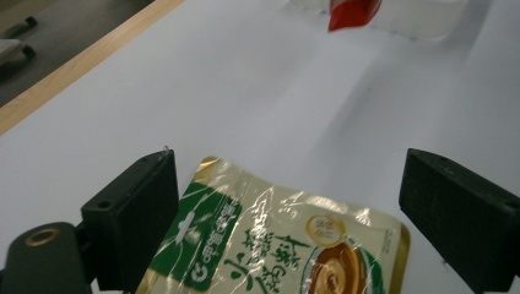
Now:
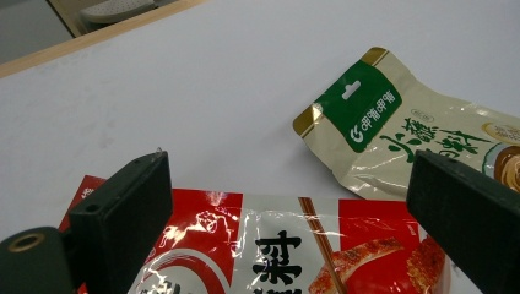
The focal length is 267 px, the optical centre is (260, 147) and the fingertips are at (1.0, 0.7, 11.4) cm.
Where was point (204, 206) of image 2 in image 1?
out of view
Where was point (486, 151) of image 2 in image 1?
[306, 261]
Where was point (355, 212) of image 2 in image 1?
out of view
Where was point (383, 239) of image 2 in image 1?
out of view
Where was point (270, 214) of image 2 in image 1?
out of view
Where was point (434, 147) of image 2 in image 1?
[269, 263]
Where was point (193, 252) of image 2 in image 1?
out of view
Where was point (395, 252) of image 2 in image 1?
out of view
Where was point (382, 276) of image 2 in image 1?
out of view
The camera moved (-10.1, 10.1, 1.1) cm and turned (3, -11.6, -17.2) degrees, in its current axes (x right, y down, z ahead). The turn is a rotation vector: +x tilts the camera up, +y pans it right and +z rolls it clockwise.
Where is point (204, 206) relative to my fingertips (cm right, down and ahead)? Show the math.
In image 1: out of view, so can't triangulate
Depth ≈ 16.4 cm
Right of the camera = (x − centre x) × depth / focal length = (204 − 260) × 16.4 / 267 = -3.4 cm
Down from the camera = (y − centre y) × depth / focal length = (206 − 147) × 16.4 / 267 = 3.6 cm
Offset = (right, down, depth) − fingertips = (-3.4, 3.6, 16.4) − (1.0, 0.7, 11.4) = (-4.4, 2.9, 5.0) cm
Between the fingers? no
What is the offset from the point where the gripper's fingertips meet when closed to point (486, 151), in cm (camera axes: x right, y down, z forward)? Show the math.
In image 1: (306, 261)
Lens distortion: small
Without the rotation = (306, 261) rotated by (-3, 11.6, 17.2) degrees = (324, 301)
Parallax in x = 324 − 486 = -162 px
Pixels from centre = 324 − 260 = 64 px
Depth = (focal length × move right − pixels from centre × move ahead) / parallax = (267 × (-10.1) − 64 × 1.1) / (-162) = (-2696.7 − 70.4) / (-162) = -2767.1 / (-162) = 17.1 cm
Right of the camera = (x − centre x) × depth / focal length = (486 − 260) × 17.1 / 267 = 14.5 cm
Down from the camera = (y − centre y) × depth / focal length = (151 − 147) × 17.1 / 267 = 0.3 cm
Offset = (right, down, depth) − fingertips = (14.5, 0.3, 17.1) − (1.0, 0.7, 11.4) = (13.5, -0.4, 5.7) cm
Between the fingers? no
